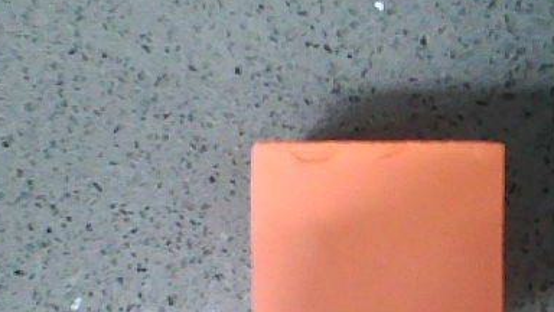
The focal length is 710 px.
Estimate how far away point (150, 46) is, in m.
0.230
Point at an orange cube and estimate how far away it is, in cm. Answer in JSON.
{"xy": [380, 234], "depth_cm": 16.6}
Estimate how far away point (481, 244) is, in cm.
16.4
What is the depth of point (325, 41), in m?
0.226
